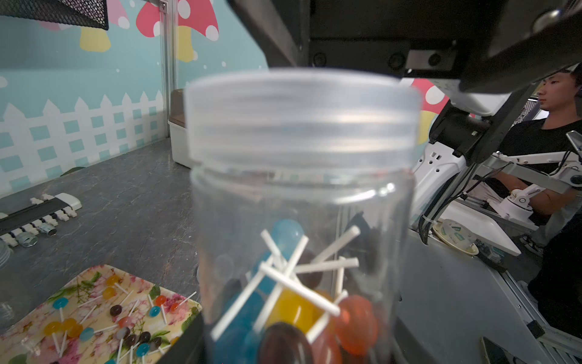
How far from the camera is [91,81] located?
1.753 ft

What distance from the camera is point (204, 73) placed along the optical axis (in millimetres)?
722

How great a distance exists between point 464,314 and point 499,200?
96.9 centimetres

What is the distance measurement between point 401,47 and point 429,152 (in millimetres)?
358

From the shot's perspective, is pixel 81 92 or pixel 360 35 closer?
pixel 360 35

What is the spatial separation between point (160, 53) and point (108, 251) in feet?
2.041

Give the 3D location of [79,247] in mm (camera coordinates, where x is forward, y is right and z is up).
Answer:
(379, -400, -124)

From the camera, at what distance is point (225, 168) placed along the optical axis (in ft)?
0.167

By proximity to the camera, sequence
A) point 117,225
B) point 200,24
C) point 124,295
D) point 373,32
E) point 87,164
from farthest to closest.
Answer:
1. point 200,24
2. point 87,164
3. point 117,225
4. point 124,295
5. point 373,32

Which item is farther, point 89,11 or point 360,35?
point 89,11

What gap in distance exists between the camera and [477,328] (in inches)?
18.40

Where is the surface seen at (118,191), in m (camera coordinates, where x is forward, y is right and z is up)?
(0.509, -0.440, -0.036)

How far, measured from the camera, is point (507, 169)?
0.575 metres

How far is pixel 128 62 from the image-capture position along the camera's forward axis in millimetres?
609

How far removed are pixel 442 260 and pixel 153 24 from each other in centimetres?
114.4

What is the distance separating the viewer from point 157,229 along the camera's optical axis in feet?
1.488

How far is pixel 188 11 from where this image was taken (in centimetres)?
65.8
